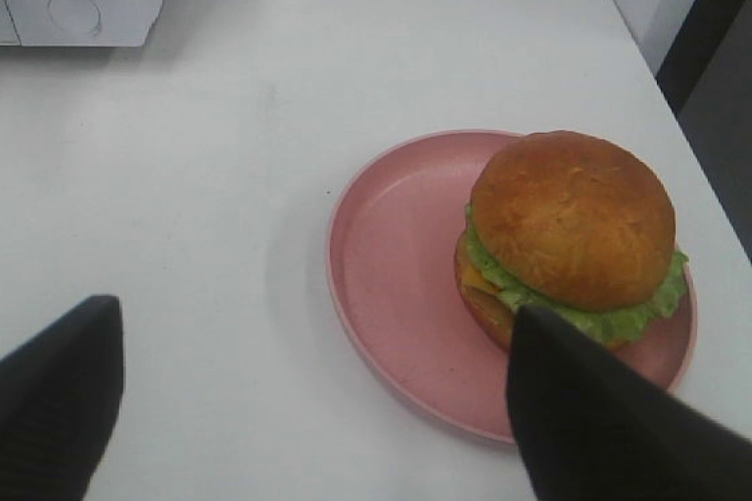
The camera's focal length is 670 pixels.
Along the gripper's pointing direction, would the burger lie beyond a 10 centimeters advance? Return a boolean.
True
Would moving the gripper 10 centimeters in its pointing direction leave it still before the pink plate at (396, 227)? Return a boolean.
True
distance left right from fingers to the pink plate?
5.2 centimeters right.
Would you say the burger is left or right of the gripper?
Right.
